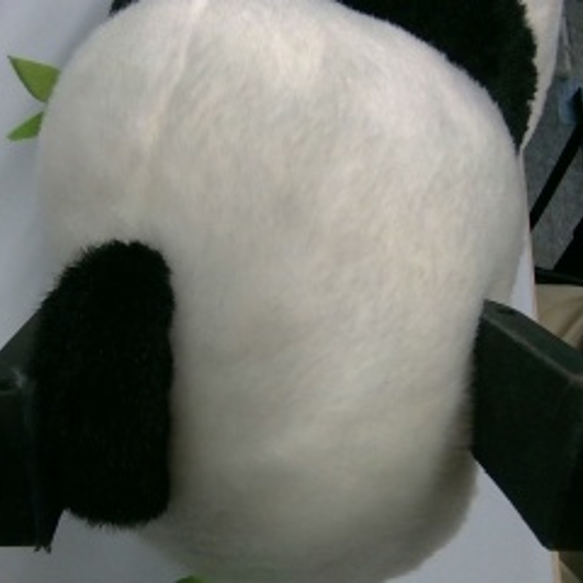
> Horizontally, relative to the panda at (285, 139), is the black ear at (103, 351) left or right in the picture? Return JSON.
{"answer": "left"}
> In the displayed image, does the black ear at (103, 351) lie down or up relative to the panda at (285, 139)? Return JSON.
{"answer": "down"}
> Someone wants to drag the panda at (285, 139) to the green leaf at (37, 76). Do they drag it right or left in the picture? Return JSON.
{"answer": "left"}
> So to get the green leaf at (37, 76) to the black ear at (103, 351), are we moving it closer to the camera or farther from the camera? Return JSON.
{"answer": "closer"}
